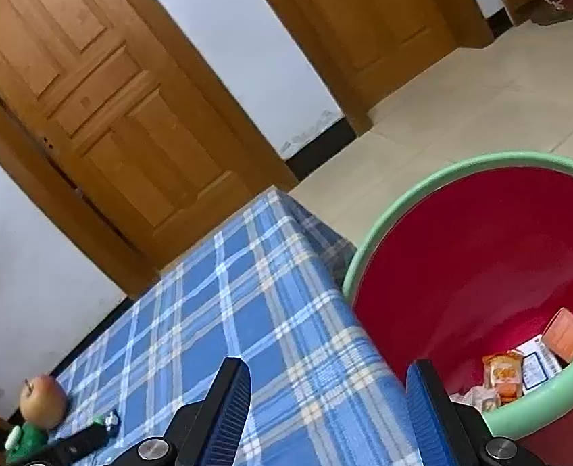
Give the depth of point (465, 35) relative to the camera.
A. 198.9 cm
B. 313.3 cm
A.

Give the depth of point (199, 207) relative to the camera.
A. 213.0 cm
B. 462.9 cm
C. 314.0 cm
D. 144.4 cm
A.

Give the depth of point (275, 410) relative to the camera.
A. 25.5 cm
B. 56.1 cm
A.

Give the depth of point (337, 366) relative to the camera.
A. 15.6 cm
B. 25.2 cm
B.

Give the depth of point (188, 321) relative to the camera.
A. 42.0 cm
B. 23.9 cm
A.

